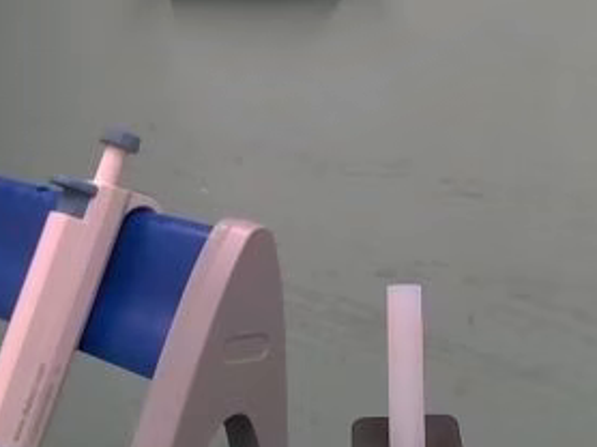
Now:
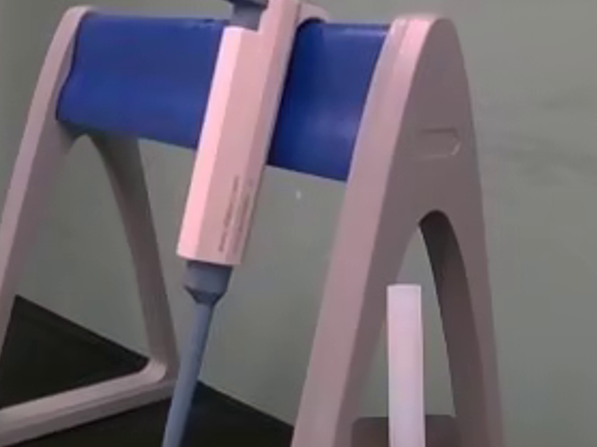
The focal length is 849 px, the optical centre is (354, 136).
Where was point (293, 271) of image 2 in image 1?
[115, 418]
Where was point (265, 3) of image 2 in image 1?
[93, 192]
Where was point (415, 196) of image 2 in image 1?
[219, 400]
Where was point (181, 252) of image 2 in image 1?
out of view
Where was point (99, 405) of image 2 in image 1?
out of view
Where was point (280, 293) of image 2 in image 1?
[99, 439]
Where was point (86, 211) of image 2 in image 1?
out of view
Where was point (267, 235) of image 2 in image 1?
[92, 376]
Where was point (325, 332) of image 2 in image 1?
out of view
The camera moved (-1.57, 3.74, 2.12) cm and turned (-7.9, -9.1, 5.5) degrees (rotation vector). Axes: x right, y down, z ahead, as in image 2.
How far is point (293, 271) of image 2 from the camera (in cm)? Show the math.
In image 1: (115, 418)
Lens distortion: small
With the camera's turn undone = (115, 418) rotated by (7.9, 9.1, -5.5) degrees = (282, 301)
Shift in y = 301 - 271 = 30 px
Pixels from centre = 301 - 136 = 165 px
Depth = (focal length · move down - pixels from centre · move ahead) / shift = (849 · 3.74 - 165 · 2.12) / 30 = (3175.26 - 349.8) / 30 = 2825.46 / 30 = 94.2 cm
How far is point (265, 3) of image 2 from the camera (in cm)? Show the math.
In image 1: (93, 192)
Lens distortion: small
With the camera's turn undone = (93, 192) rotated by (7.9, 9.1, -5.5) degrees = (236, 92)
Shift in y = 92 - 3 = 89 px
Pixels from centre = 92 - 136 = -44 px
Depth = (focal length · move down - pixels from centre · move ahead) / shift = (849 · 3.74 - (-44) · 2.12) / 89 = (3175.26 - (-93.28)) / 89 = 3268.54 / 89 = 36.7 cm
